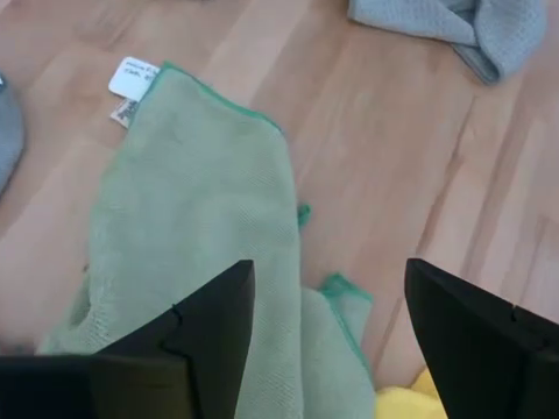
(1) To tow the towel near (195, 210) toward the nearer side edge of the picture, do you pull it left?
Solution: yes
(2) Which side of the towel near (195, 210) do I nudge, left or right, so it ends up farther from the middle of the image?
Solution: right
